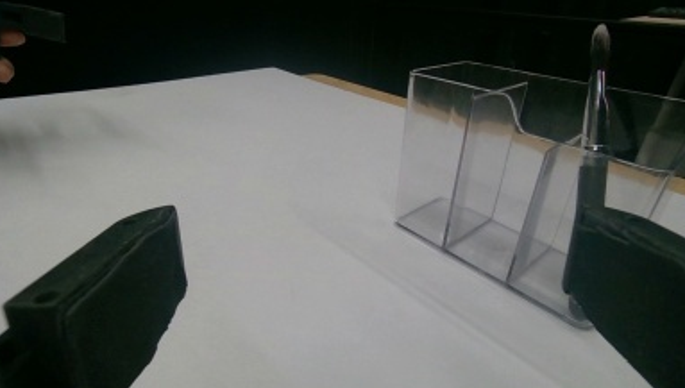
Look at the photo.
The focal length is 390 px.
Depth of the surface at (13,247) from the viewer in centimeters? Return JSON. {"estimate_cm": 22.7}
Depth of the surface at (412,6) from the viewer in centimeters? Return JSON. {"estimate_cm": 131.4}
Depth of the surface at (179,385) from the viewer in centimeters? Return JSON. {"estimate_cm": 15.6}
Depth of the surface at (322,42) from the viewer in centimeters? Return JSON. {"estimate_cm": 149.2}
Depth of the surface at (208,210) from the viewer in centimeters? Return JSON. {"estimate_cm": 27.5}
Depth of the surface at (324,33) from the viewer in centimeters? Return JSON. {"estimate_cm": 148.2}
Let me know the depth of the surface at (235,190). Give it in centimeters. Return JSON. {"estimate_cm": 30.1}
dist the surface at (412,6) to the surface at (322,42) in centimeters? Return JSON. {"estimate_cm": 36.3}
